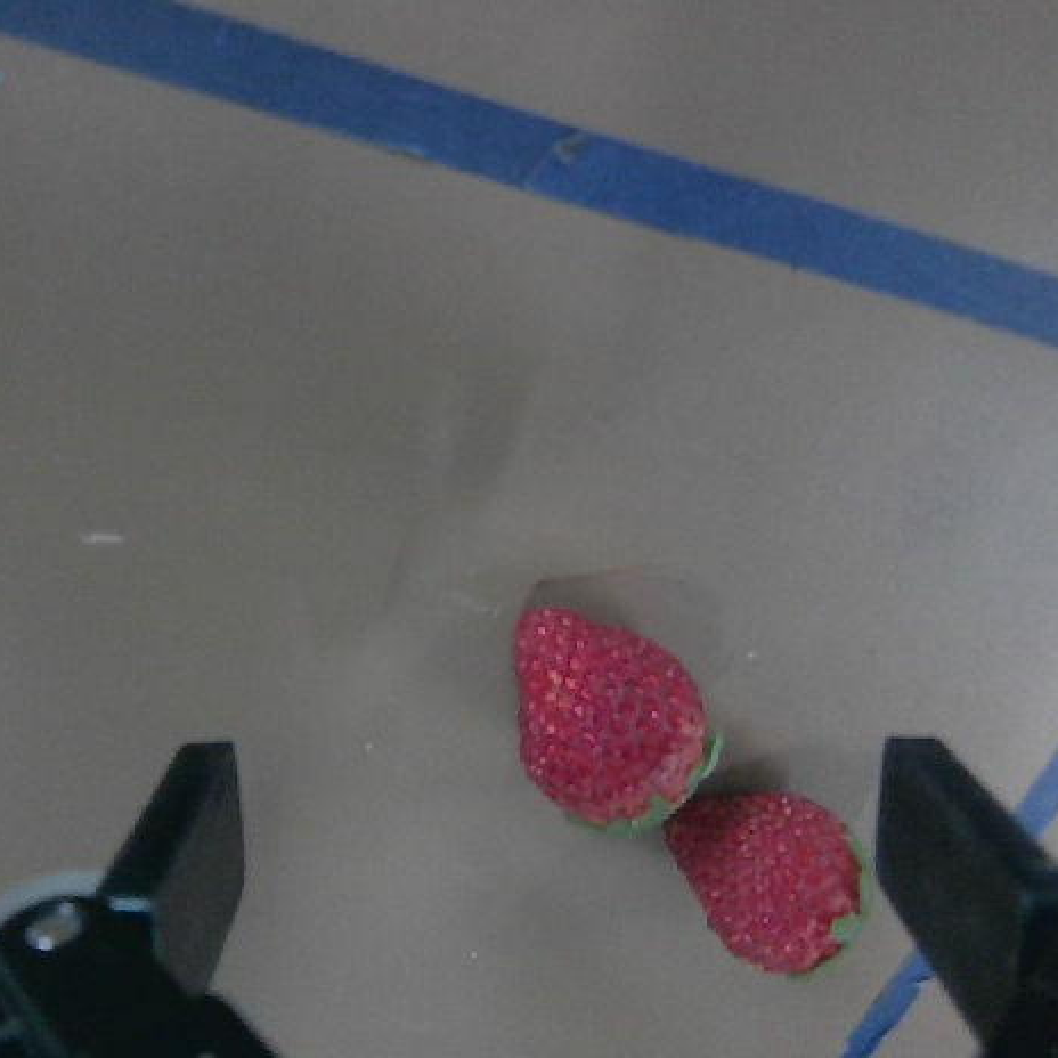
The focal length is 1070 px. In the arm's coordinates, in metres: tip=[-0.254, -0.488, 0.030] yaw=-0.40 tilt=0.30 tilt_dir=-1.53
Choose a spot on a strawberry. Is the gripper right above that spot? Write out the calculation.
Strawberry: at (621, 749)
Going straight down, the gripper lands at: (551, 750)
Gap right in the image ≈ 0.009 m
Gap up in the image ≈ 0.001 m
Image right, in the arm's axes = (cos(yaw), sin(yaw)) = (cos(-0.40), sin(-0.40)) = (0.921, -0.389)
Image up, in the arm's axes = (-sin(yaw), cos(yaw)) = (0.389, 0.921)
Move = gap right * image right + gap up * image up = 0.009 * (0.921, -0.389) + 0.001 * (0.389, 0.921) = (0.009, -0.003) m
New position = tip + move = (-0.254, -0.488) + (0.009, -0.003) = (-0.245, -0.491) m
Distance to move = sqrt(0.009^2 + (-0.003)^2) = 0.009 m
Lined up (within 0.02 m)? 0.009 < 0.02, so yes
